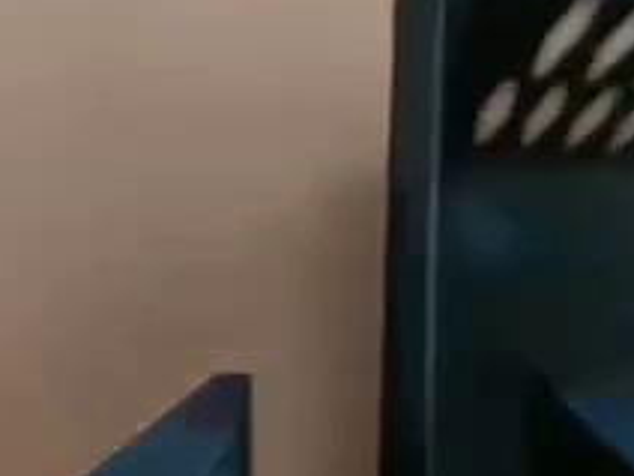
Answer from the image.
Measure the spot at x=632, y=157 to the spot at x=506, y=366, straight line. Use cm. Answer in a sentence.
The segment joining the spot at x=632, y=157 and the spot at x=506, y=366 has a length of 3.4 centimetres.
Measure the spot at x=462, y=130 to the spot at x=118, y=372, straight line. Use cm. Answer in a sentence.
The segment joining the spot at x=462, y=130 and the spot at x=118, y=372 has a length of 5.7 centimetres.
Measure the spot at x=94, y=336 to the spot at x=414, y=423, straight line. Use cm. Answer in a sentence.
The segment joining the spot at x=94, y=336 and the spot at x=414, y=423 has a length of 6.7 centimetres.
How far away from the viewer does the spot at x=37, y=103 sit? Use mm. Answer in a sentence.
The estimated depth of the spot at x=37, y=103 from the camera is 135 millimetres.
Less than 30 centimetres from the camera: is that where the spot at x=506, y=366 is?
Yes.
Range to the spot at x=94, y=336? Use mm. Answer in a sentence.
Seen from the camera, the spot at x=94, y=336 lies at a depth of 133 millimetres.
